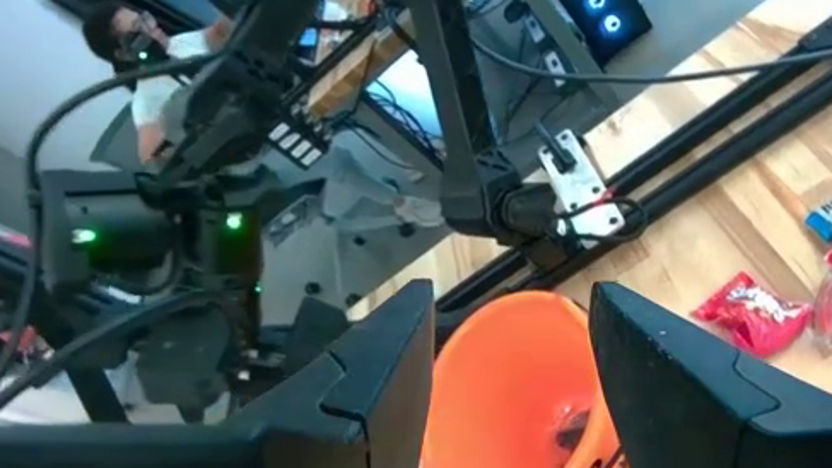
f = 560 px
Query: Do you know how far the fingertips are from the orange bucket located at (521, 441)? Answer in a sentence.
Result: Measured at the fingertips, my distance to the orange bucket located at (521, 441) is 42.2 centimeters.
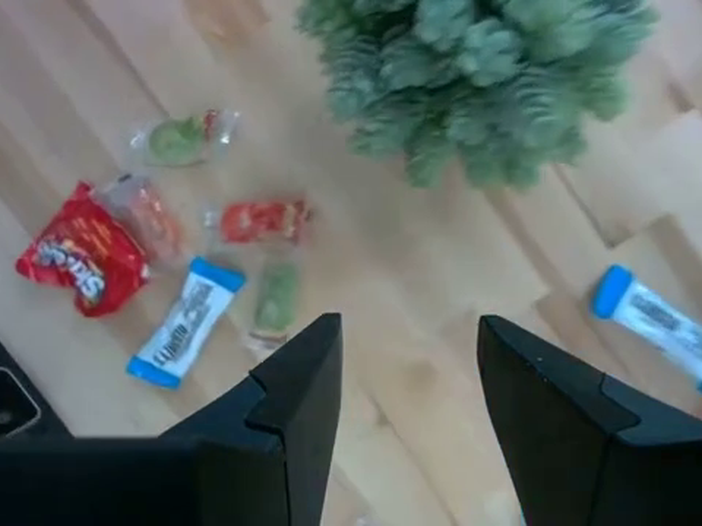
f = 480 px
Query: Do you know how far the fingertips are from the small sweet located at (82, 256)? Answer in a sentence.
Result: Measured at the fingertips, my distance to the small sweet located at (82, 256) is 26.6 centimeters.
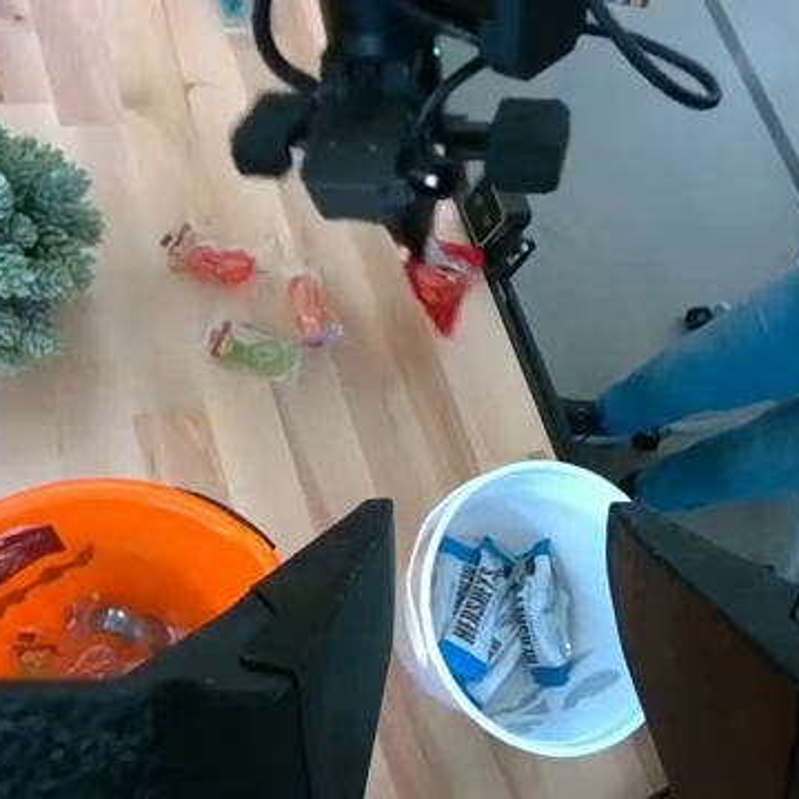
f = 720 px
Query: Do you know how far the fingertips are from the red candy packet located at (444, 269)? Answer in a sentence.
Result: Measured at the fingertips, my distance to the red candy packet located at (444, 269) is 42.3 centimeters.
